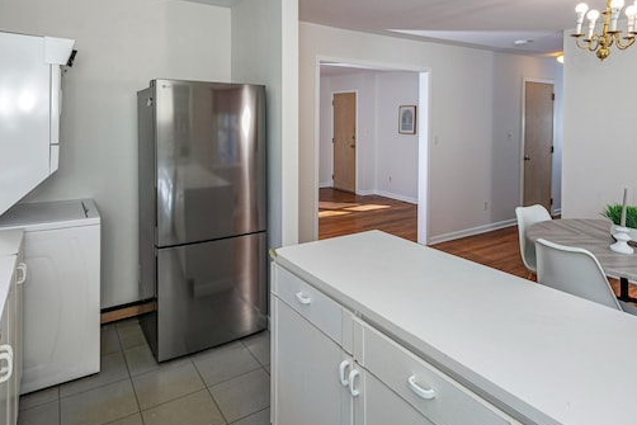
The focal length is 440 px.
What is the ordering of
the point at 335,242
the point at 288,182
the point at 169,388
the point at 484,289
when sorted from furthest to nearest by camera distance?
the point at 288,182, the point at 169,388, the point at 335,242, the point at 484,289

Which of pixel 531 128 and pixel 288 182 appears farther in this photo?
pixel 531 128

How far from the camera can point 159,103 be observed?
2.49 metres

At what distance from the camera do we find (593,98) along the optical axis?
156 inches

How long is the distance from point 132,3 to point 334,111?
6.20 meters

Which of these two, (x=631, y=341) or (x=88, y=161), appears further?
(x=88, y=161)

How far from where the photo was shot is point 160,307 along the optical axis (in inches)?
102

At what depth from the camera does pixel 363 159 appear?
28.5 feet

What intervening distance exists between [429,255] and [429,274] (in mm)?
234

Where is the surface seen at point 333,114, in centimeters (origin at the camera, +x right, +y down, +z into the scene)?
(30, -199, 910)

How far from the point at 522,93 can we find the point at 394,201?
2.89 m

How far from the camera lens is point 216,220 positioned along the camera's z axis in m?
2.71

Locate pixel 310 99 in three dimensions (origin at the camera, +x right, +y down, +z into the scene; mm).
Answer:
(-69, -994, 3948)

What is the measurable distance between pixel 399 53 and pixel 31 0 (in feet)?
10.5

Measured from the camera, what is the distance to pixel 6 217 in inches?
94.9

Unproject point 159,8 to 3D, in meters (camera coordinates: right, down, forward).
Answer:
(-1.11, -1.43, 3.19)

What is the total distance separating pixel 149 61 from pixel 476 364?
307cm

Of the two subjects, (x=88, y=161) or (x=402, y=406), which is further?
(x=88, y=161)

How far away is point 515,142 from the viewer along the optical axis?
5872 millimetres

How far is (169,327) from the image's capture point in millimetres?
2628

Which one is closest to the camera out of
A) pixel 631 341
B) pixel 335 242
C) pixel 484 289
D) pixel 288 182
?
pixel 631 341

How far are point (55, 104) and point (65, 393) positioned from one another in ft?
4.89

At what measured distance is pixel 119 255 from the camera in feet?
10.4
